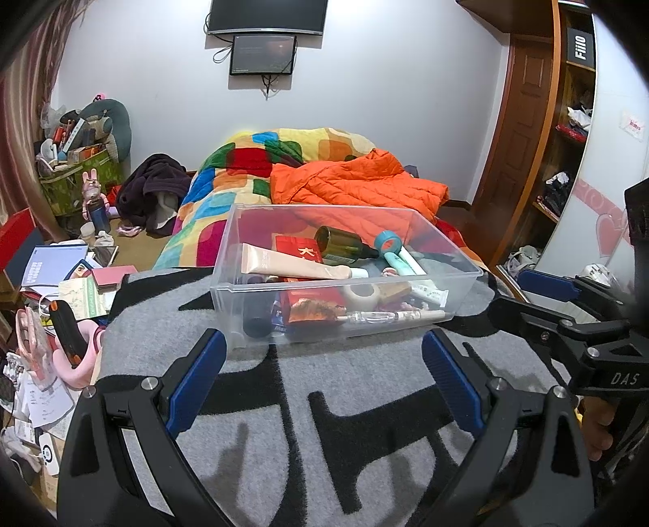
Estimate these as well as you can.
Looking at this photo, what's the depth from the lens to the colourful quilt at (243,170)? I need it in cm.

74.3 cm.

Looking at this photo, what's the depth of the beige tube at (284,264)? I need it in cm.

24.5 cm.

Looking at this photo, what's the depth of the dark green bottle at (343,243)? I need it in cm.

30.9 cm.

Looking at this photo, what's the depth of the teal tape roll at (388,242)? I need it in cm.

34.9 cm.

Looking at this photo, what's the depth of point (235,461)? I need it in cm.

12.1 cm.

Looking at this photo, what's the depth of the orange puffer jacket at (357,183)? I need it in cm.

63.3 cm.

